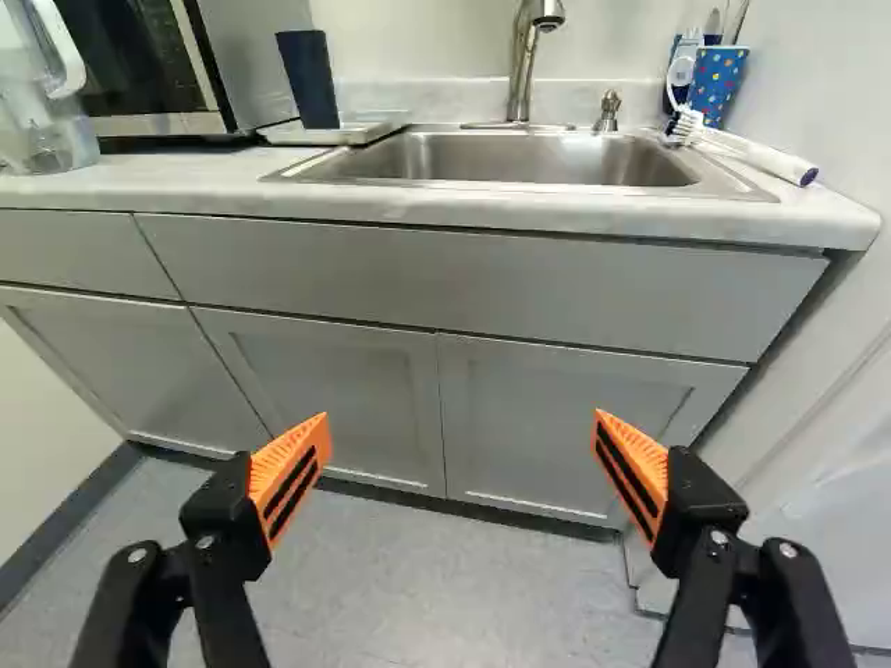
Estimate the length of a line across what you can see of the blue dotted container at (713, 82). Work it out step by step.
Physical size: about 8.5 cm
Endpoints: (693, 78), (738, 89)
Size in the image = sqrt((738 - 693)^2 + (89 - 78)^2) = 46 px
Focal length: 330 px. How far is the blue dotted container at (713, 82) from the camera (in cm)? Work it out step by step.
Distance = focal length * physical size / size in the image = 330 * 8.5 / 46 = 61.0 cm
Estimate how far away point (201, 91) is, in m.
0.546
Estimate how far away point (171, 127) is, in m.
0.595
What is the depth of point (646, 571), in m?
0.776
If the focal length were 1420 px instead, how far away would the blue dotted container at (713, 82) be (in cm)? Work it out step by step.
Distance = focal length * physical size / size in the image = 1420 * 8.5 / 46 = 262.4 cm
